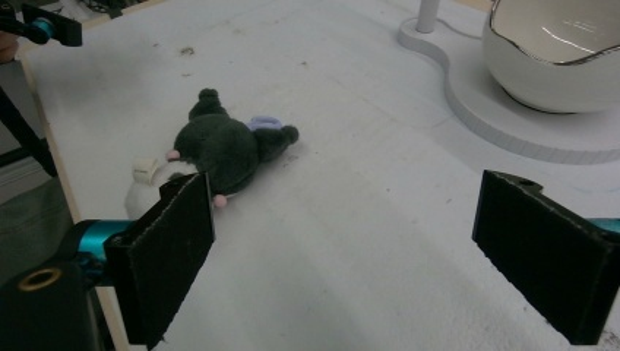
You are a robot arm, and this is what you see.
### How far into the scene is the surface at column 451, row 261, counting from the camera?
Around 20.3 centimeters.

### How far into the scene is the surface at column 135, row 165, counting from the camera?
Around 19.4 centimeters.

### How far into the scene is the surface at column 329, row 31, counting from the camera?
Around 40.3 centimeters.

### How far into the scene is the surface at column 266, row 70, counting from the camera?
Around 35.7 centimeters.

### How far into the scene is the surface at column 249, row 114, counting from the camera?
Around 31.1 centimeters.

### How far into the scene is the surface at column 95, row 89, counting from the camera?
Around 36.3 centimeters.

